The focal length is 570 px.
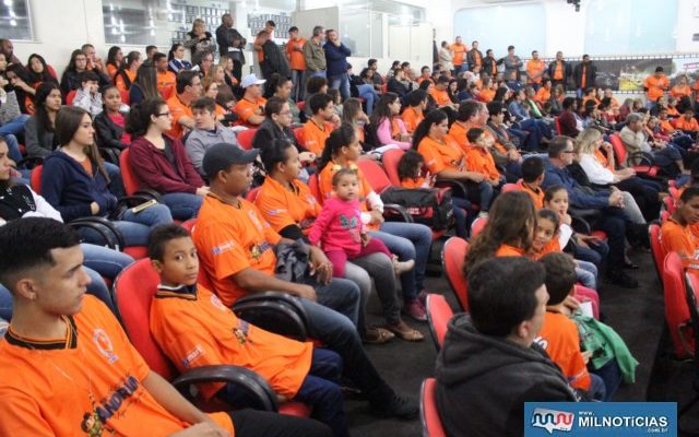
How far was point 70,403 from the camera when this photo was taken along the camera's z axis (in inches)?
54.8

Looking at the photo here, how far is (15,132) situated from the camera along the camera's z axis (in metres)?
5.29

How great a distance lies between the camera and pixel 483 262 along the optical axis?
158 cm

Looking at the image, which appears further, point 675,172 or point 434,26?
point 434,26

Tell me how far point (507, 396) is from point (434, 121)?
385 cm

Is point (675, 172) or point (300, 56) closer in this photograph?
point (675, 172)

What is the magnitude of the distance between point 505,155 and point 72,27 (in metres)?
6.03

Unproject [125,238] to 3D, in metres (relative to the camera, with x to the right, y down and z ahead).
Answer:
(-1.20, 0.11, 3.03)

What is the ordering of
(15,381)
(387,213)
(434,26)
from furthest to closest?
(434,26) → (387,213) → (15,381)

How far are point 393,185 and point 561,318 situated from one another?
264 cm

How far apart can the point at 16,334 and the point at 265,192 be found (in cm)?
181

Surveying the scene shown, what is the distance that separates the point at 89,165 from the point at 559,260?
2.65m

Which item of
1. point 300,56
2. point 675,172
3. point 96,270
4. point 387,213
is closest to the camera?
point 96,270

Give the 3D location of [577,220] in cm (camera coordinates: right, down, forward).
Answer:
(165, 1, 409)

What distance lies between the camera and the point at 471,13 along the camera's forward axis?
1805 cm

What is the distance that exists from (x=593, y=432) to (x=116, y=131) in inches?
185

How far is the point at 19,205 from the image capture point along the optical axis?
271 cm

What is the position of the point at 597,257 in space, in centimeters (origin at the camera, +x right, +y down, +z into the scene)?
(164, 26, 372)

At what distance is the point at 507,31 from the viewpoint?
17734mm

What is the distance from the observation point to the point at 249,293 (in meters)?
2.45

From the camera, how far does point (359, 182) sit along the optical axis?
3676 millimetres

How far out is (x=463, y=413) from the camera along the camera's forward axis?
1.37 meters

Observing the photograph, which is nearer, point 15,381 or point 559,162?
point 15,381
